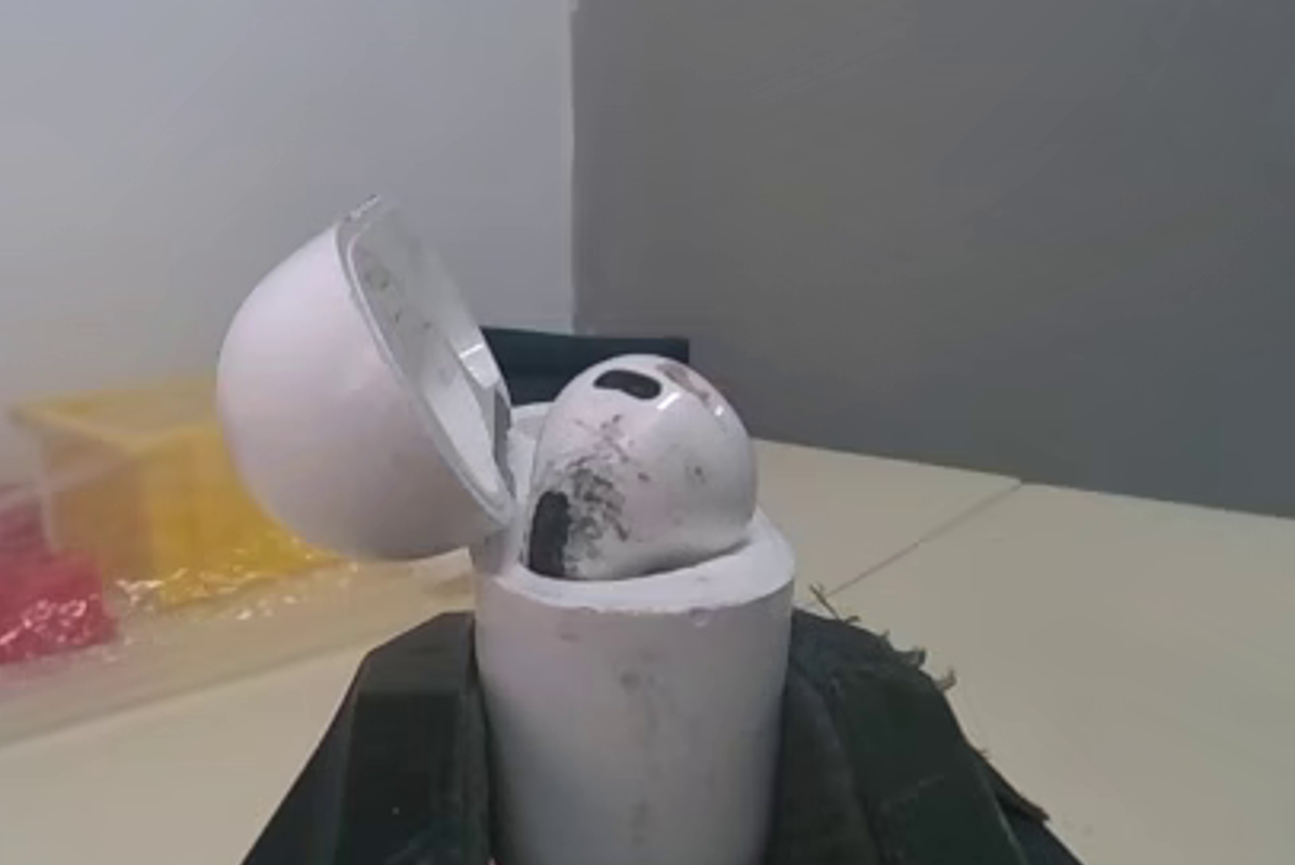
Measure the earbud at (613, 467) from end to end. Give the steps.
Real size: about 1.4 cm
Edge pixels: (534, 467), (754, 467)
Size in the image = 754 - 534 = 220 px
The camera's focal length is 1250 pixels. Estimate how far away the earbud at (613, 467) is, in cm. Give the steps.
Distance from the camera = focal length * real size / size in the image = 1250 * 1.4 / 220 = 8.0 cm
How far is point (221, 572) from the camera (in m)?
0.532
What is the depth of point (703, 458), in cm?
7.5
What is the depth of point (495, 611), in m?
0.076
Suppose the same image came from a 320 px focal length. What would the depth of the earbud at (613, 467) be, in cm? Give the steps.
Distance from the camera = focal length * real size / size in the image = 320 * 1.4 / 220 = 2.0 cm
